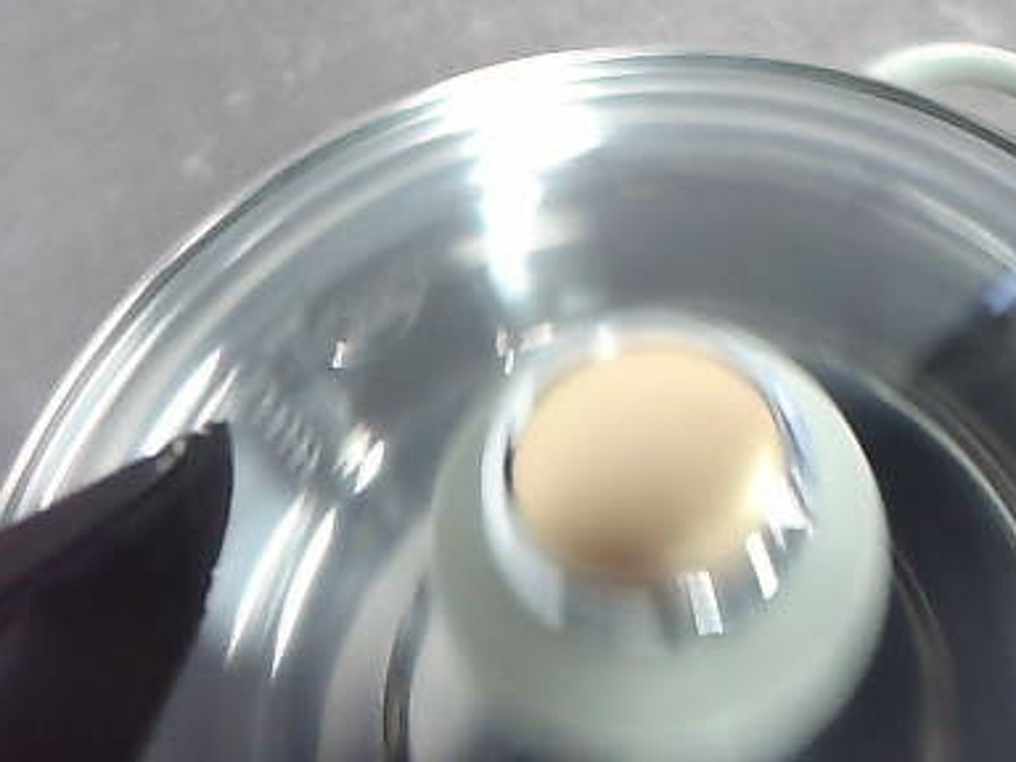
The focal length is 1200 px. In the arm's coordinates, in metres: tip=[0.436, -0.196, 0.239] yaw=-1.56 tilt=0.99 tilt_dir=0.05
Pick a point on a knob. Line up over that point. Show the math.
Knob: pixel (654, 533)
Where the gripper would land: (659, 562)
Gap right in the picture: about 0.000 m
Gap up in the picture: about 0.004 m
Picture right, in the arm's axes = (cos(yaw), sin(yaw)) = (cos(-1.56), sin(-1.56)) = (0.011, -1.000)
Picture up, in the arm's axes = (-sin(yaw), cos(yaw)) = (1.000, 0.011)
Move = gap right * picture right + gap up * picture up = 0.000 * (0.011, -1.000) + 0.004 * (1.000, 0.011) = (0.004, 0.000) m
Goal = tip + move = (0.436, -0.196) + (0.004, 0.000) = (0.440, -0.196) m
Length of the move = sqrt(0.004^2 + 0.000^2) = 0.004 m
Lined up already (within 0.02 m)? 0.004 < 0.02, so yes
